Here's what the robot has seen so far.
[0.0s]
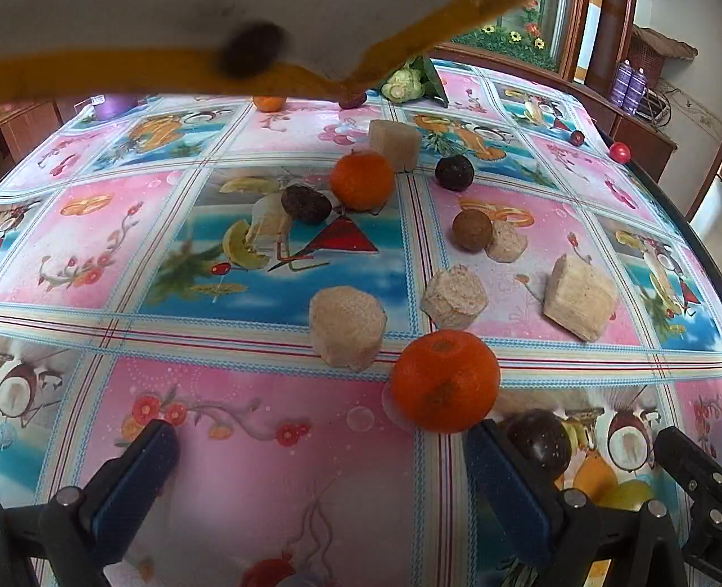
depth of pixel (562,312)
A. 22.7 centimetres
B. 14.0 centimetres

B

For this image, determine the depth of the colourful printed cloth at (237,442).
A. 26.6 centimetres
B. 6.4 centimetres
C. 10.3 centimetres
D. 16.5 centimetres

C

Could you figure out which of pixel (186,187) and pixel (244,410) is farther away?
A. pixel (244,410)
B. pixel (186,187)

B

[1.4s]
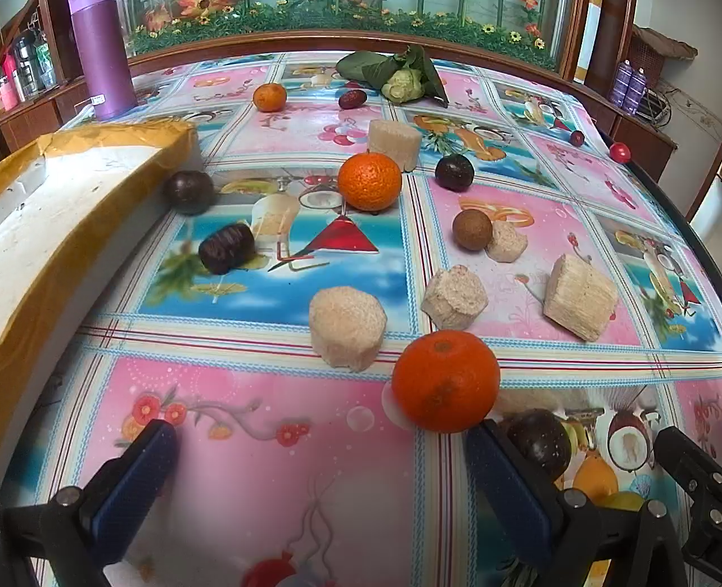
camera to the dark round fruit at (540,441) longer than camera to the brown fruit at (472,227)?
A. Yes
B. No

B

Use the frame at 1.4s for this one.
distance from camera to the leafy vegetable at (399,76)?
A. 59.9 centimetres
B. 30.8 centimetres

B

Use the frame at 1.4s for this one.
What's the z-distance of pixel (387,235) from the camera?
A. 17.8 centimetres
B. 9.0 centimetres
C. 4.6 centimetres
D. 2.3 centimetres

A

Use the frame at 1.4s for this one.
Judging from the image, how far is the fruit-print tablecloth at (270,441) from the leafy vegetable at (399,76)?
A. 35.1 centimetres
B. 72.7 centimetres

A

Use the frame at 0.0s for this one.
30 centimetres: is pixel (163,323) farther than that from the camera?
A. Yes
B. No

B

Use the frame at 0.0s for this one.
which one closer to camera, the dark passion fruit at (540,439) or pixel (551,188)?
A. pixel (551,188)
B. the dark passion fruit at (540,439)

B

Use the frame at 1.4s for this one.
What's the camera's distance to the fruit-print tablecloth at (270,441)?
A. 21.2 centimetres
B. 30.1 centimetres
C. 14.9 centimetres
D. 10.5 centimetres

D

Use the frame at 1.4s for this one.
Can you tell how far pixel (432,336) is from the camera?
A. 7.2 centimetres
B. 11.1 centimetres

B

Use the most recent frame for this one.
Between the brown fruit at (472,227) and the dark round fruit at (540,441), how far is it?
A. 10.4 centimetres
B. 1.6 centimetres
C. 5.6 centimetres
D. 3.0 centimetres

A

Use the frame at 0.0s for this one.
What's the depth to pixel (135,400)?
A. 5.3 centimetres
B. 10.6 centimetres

B

